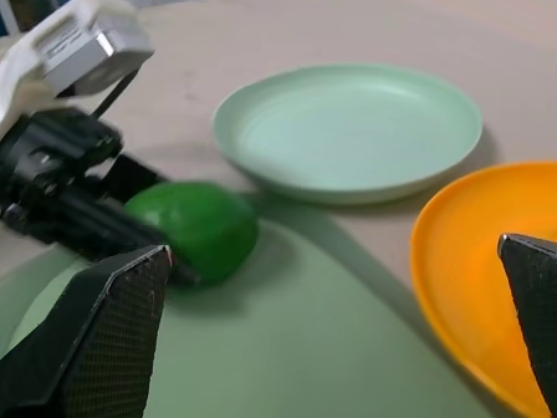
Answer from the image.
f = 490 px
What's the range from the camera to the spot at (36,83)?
9.3 inches
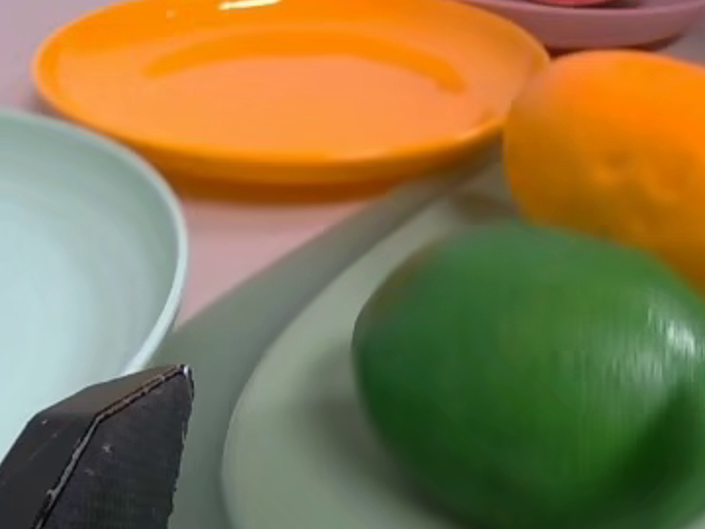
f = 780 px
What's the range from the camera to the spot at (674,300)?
4.3 inches
